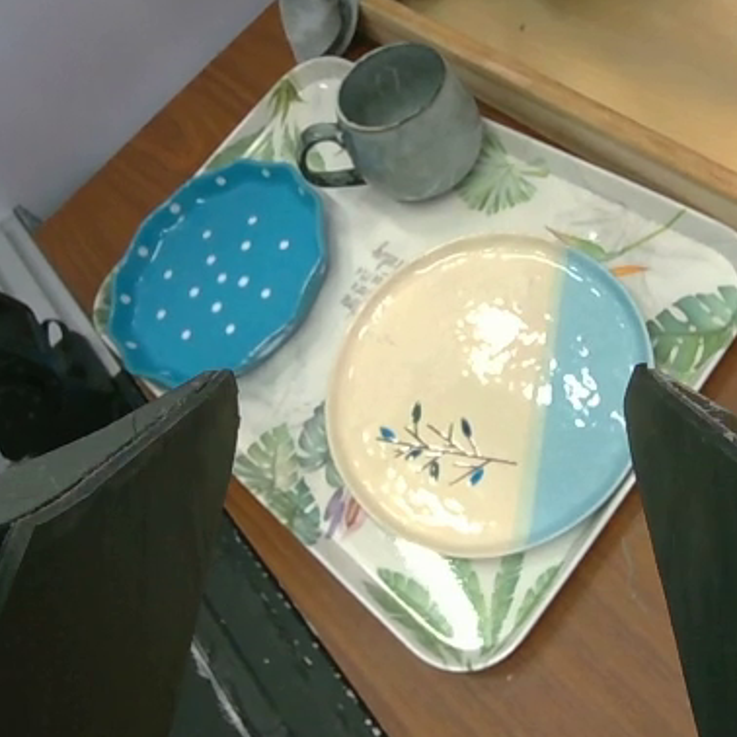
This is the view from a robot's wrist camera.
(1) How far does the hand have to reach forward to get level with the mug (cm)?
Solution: About 31.7 cm, forward only.
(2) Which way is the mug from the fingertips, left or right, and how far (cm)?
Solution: Should be 1.6 cm to the left.
